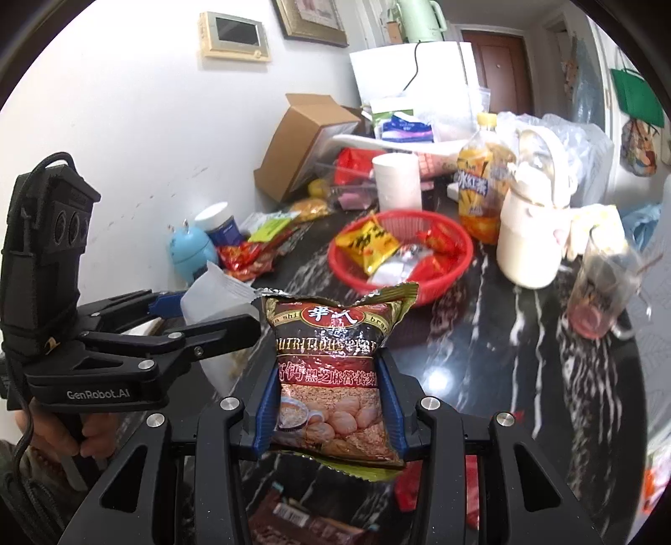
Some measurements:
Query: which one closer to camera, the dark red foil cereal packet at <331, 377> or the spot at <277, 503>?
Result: dark red foil cereal packet at <331, 377>
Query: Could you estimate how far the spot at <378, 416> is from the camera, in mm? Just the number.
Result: 93
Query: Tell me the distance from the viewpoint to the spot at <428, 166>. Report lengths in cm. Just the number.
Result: 53.7
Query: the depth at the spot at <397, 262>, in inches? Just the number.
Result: 12.5
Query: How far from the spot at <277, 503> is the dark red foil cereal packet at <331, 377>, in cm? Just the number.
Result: 15.4
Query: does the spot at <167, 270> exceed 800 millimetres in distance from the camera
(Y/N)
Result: N
